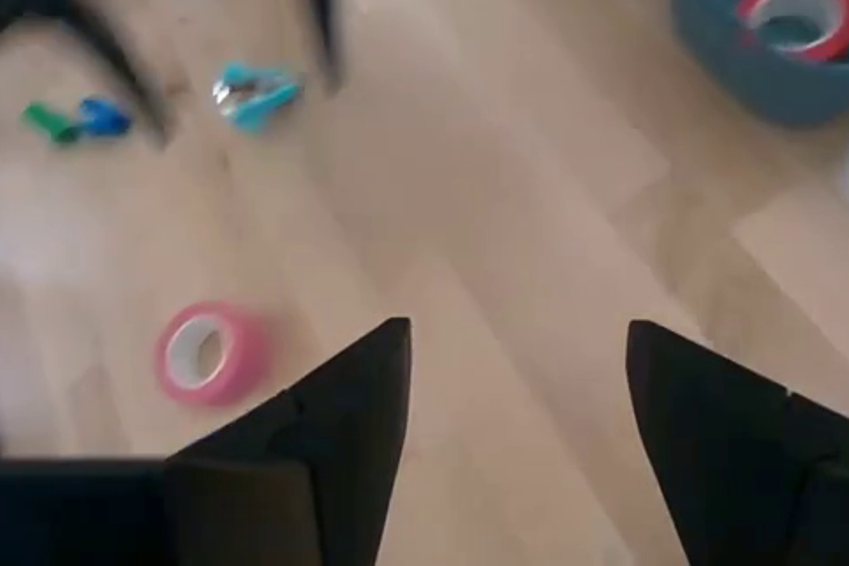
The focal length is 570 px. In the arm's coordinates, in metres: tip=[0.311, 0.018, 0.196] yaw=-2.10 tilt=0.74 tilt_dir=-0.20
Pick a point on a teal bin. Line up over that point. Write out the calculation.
Teal bin: pixel (797, 92)
Where the gripper would land: (602, 408)
Error right in the picture ≈ 0.106 m
Error up in the picture ≈ 0.145 m
Picture right, in the arm's axes = (cos(yaw), sin(yaw)) = (cos(-2.10), sin(-2.10)) = (-0.505, -0.863)
Picture up, in the arm's axes = (-sin(yaw), cos(yaw)) = (0.863, -0.505)
Move = error right × picture right + error up × picture up = 0.106 × (-0.505, -0.863) + 0.145 × (0.863, -0.505) = (0.072, -0.165) m
Goal = tip + move = (0.311, 0.018) + (0.072, -0.165) = (0.383, -0.147) m
Distance to move = √(0.072² + (-0.165)²) = 0.180 m
Already lined up (within 0.02 m)? 0.180 ≥ 0.02, so no
